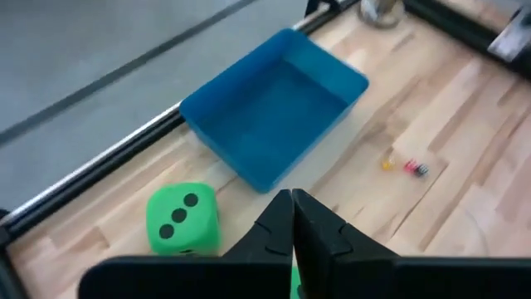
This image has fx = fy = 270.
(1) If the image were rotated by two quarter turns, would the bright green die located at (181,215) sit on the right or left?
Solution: right
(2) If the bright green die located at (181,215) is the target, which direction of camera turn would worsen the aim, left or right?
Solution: right
